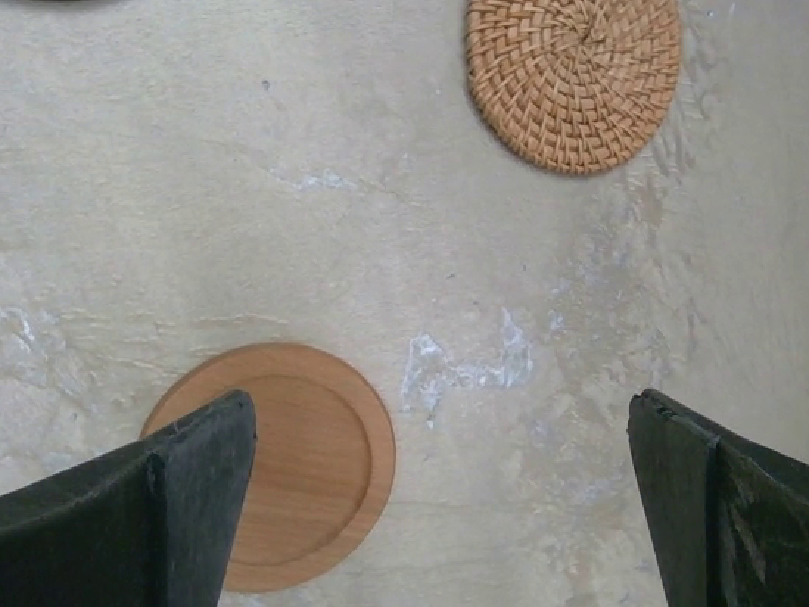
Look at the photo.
**Question:** Keeping the tan coaster at column 572, row 33 where it is, which way must the orange-brown wooden coaster at column 324, row 458 be moved to reach it, right or left? Return JSON.
**Answer:** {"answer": "right"}

**Question:** Toward the tan coaster at column 572, row 33 in the image: is the orange-brown wooden coaster at column 324, row 458 moved up or down? Return JSON.
**Answer:** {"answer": "up"}

**Question:** Does 67 millimeters of forward motion overshoot the tan coaster at column 572, row 33, in terms of where the gripper's fingertips end up? Return JSON.
**Answer:** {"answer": false}

